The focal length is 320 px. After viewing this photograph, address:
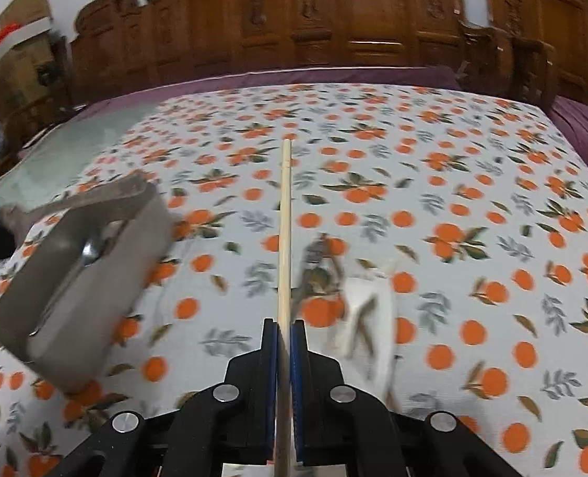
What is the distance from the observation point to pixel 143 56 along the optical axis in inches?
52.18

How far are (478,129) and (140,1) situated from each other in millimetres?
1689

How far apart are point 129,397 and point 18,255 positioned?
335 millimetres

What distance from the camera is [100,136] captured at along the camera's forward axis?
0.622 m

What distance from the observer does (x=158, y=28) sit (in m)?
1.227

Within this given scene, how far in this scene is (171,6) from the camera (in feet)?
3.782

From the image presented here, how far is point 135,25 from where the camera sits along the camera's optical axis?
4.073 feet

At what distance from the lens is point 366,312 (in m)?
0.211

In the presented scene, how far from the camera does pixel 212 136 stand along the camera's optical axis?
0.483 m

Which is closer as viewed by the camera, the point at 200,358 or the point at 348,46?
the point at 200,358

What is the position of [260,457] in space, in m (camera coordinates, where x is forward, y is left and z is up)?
(0.063, 0.008, -0.052)

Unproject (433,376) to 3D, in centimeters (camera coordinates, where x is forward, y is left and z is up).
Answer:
(17.9, -9.0, -8.7)

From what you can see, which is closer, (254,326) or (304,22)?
(254,326)

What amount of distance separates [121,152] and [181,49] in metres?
1.061

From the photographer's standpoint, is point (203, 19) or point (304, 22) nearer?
point (304, 22)

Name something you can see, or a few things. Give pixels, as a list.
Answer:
- pale wooden chopstick (283, 223)

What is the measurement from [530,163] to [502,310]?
25.8 cm

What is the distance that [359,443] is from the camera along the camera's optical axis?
6.0 cm
